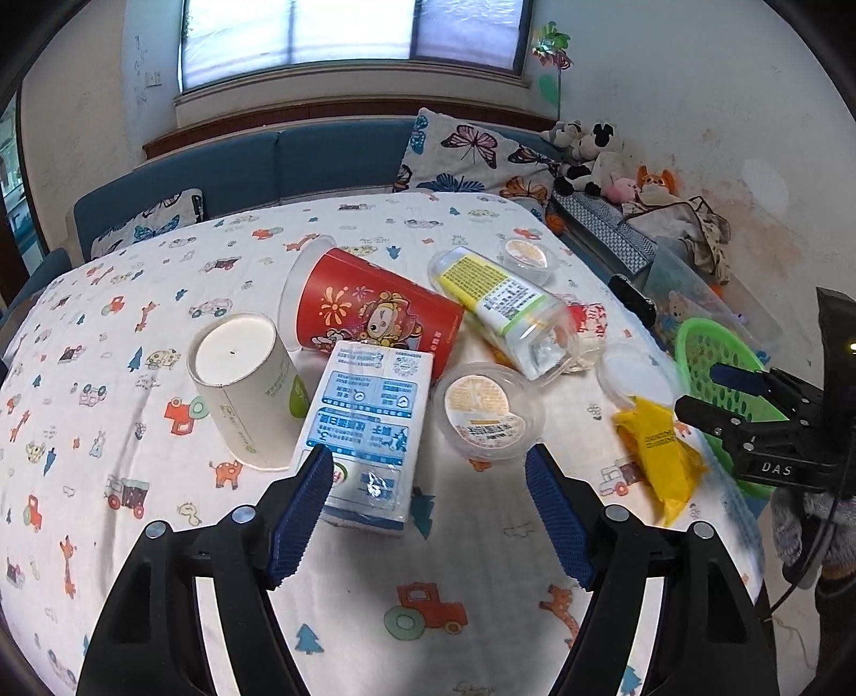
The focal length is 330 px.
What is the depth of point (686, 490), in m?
0.16
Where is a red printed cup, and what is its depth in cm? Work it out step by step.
Position in the image: (337, 295)
Edges: (285, 284), (452, 344)
Apparent size = √((452 − 285)² + (344 − 284)²) = 177 px
Actual size ≈ 11.4 cm
Depth = focal length × actual size / apparent size = 330 × 11.4 / 177 = 21.3 cm
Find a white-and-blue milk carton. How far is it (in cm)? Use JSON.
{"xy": [367, 411], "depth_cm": 17.6}
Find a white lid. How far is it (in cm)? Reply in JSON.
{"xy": [628, 370], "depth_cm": 27.1}
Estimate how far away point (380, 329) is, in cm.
20.4
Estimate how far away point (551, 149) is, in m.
1.10
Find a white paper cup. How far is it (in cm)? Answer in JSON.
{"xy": [251, 387], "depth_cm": 14.0}
